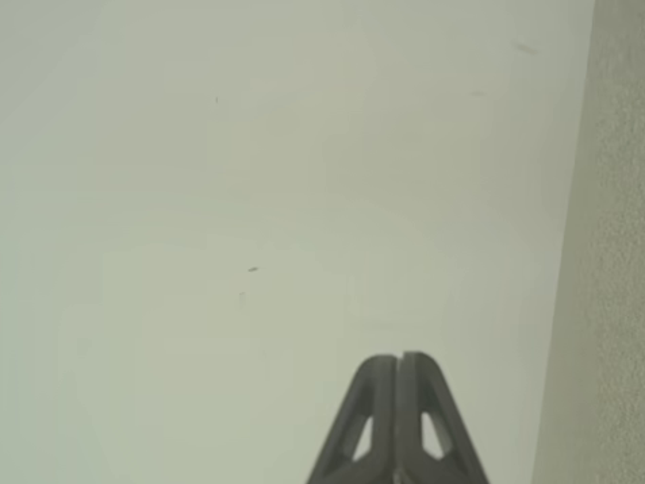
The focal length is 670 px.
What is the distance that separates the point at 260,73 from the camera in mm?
509

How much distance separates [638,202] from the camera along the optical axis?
0.28m

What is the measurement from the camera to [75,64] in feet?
1.66

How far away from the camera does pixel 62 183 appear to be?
1.729 ft

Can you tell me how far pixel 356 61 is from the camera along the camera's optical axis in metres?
0.51

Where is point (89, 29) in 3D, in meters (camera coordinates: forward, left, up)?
(0.502, 0.154, 0.140)

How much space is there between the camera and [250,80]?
0.51 meters

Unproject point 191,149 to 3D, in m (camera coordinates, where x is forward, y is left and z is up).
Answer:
(0.522, 0.095, 0.065)

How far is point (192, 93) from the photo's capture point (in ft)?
1.68

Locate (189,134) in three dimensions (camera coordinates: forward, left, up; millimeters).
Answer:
(518, 94, 75)

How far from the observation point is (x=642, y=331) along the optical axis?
270mm

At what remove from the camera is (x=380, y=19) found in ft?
1.64
